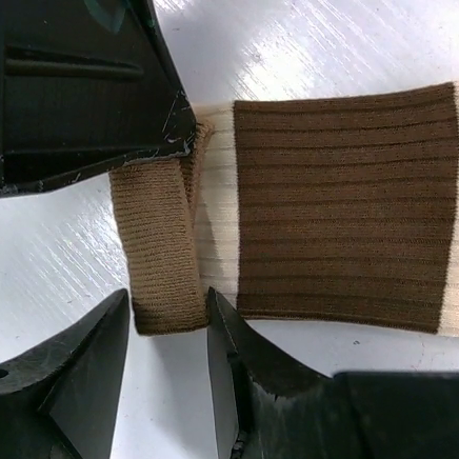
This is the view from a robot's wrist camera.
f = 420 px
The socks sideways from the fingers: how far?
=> right: 5.8 cm
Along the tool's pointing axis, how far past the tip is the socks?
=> 1.9 cm
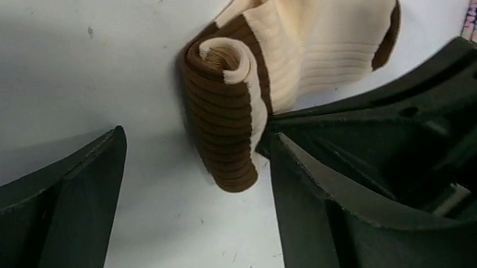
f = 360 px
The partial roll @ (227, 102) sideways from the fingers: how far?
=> right: 1.2 cm
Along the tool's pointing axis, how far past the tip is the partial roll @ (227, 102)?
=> 1.7 cm
